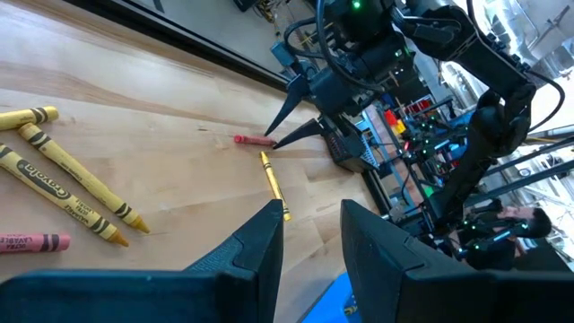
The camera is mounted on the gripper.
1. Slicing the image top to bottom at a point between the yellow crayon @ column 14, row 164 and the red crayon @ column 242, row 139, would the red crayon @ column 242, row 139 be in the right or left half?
right
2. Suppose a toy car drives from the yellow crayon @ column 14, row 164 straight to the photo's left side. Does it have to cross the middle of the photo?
no
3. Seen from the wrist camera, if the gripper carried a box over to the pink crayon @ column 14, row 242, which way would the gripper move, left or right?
left
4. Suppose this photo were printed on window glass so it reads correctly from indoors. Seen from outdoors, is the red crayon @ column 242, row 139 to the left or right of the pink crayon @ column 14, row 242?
left
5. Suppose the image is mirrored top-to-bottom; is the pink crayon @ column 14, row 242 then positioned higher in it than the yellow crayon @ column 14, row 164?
yes
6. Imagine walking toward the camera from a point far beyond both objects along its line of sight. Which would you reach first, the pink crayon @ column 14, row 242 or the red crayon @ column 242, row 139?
the red crayon
